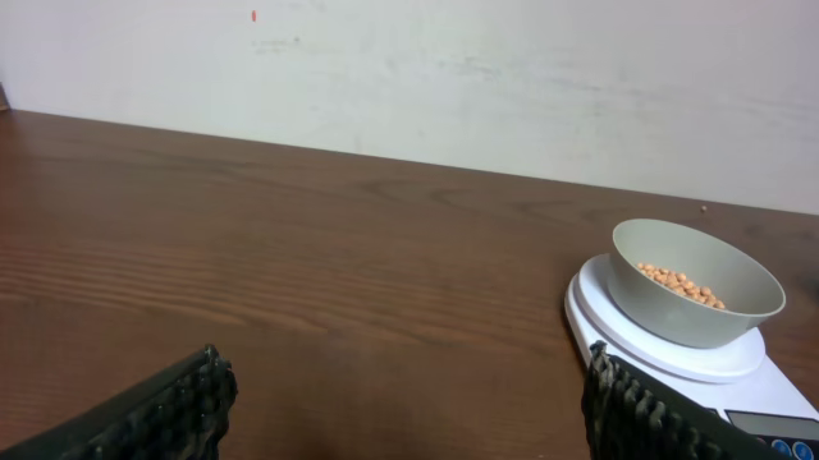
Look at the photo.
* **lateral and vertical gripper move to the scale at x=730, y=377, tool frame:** right: 22.5cm / down: 15.0cm
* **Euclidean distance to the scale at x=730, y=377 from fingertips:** 30.7cm
